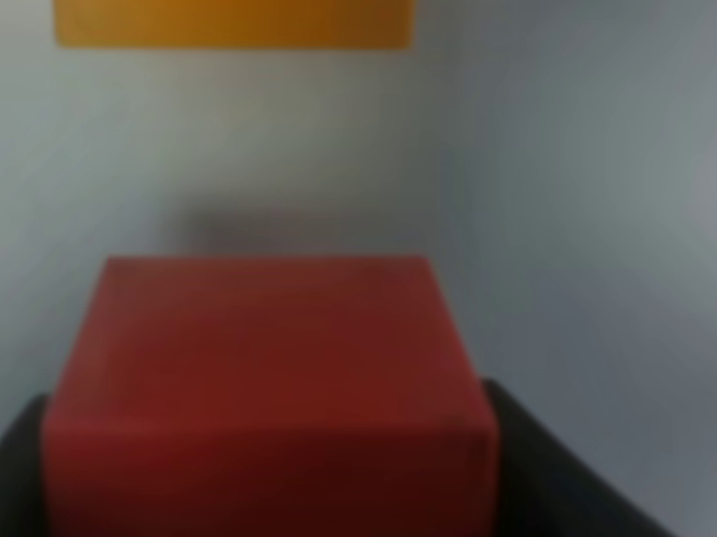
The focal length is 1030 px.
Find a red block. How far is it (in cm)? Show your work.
Location: (269, 423)
Opposite edges: (45, 422), (493, 422)
Apparent size = 493 - 45 = 448 px
True size: about 4.4 cm
Distance from the camera = focal length * true size / apparent size = 1030 * 4.4 / 448 = 10.1 cm
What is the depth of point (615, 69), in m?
0.16
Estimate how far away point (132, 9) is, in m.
0.13
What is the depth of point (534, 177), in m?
0.17
